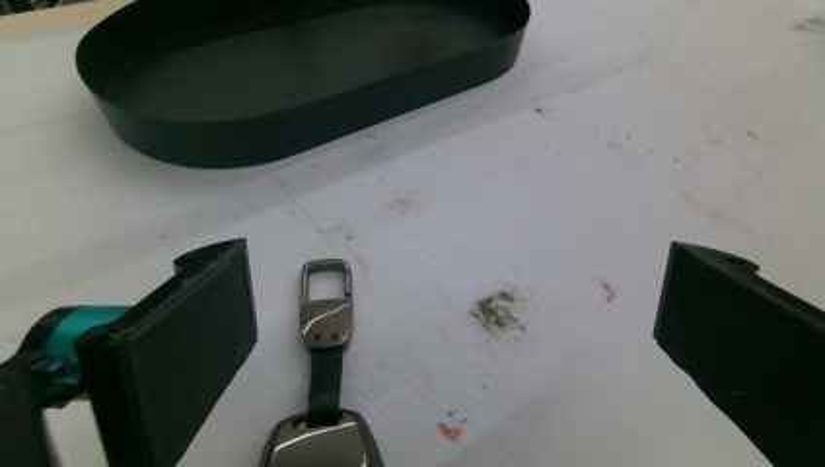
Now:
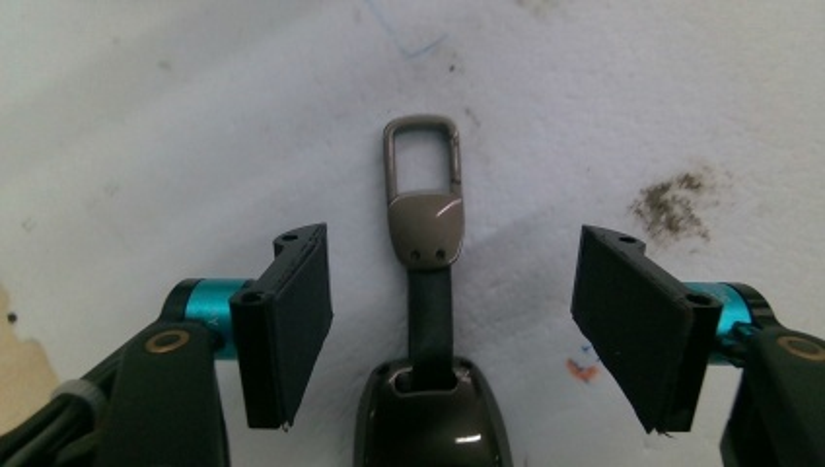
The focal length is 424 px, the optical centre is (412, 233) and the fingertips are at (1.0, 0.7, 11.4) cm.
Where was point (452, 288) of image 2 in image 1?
[346, 372]
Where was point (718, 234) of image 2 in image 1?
[531, 327]
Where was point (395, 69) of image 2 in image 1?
[313, 238]
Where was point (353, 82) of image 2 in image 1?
[285, 245]
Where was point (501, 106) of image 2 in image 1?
[380, 256]
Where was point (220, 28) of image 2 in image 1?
[204, 217]
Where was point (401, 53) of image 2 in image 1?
[318, 230]
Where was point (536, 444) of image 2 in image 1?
out of view
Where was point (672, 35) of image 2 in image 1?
[479, 221]
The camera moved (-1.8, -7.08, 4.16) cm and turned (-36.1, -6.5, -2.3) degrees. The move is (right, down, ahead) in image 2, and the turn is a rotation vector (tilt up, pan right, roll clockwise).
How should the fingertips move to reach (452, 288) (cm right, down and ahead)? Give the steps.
Same point in image 1: (346, 372)
Lens distortion: small
Corrected for the turn = (346, 372) rotated by (36.1, 6.5, 2.3) degrees = (396, 94)
Disparity in y = 94 - 288 = -194 px
Pixels from centre = 94 - 233 = -139 px
Depth = (focal length · move down - pixels from centre · move ahead) / disparity = (424 · (-7.08) - (-139) · 4.16) / (-194) = (-3001.92 - (-578.24)) / (-194) = -2423.68 / (-194) = 12.5 cm
Right of the camera = (x - centre x) · depth / focal length = (452 - 412) · 12.5 / 424 = 1.2 cm
Down from the camera = (y - centre y) · depth / focal length = (288 - 233) · 12.5 / 424 = 1.6 cm
Offset = (right, down, depth) - fingertips = (1.2, 1.6, 12.5) - (1.0, 0.7, 11.4) = (0.2, 0.9, 1.1) cm
Between the fingers? maybe
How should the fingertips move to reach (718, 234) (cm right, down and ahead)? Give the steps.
Same point in image 1: (531, 327)
Lens distortion: small
Corrected for the turn = (531, 327) rotated by (36.1, 6.5, 2.3) degrees = (597, 52)
Disparity in y = 52 - 234 = -182 px
Pixels from centre = 52 - 233 = -181 px
Depth = (focal length · move down - pixels from centre · move ahead) / disparity = (424 · (-7.08) - (-181) · 4.16) / (-182) = (-3001.92 - (-752.96)) / (-182) = -2248.96 / (-182) = 12.4 cm
Right of the camera ≈ 9.1 cm
Down from the camera ≈ 0.0 cm
Offset = (right, down, depth) - fingertips = (9.1, 0.0, 12.4) - (1.0, 0.7, 11.4) = (8.1, -0.7, 1.0) cm
Between the fingers? no
